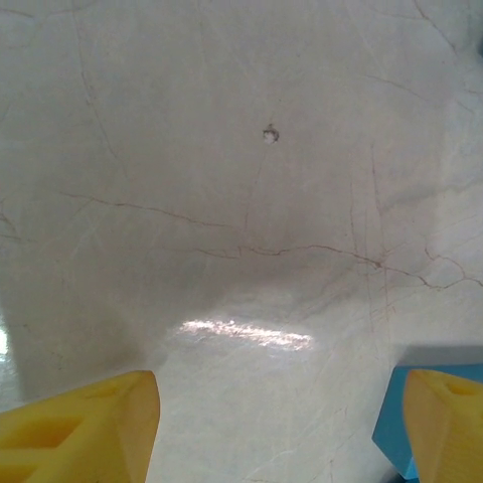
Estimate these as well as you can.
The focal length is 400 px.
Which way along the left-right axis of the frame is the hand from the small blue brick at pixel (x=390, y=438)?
left
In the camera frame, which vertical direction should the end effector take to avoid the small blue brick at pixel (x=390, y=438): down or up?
up
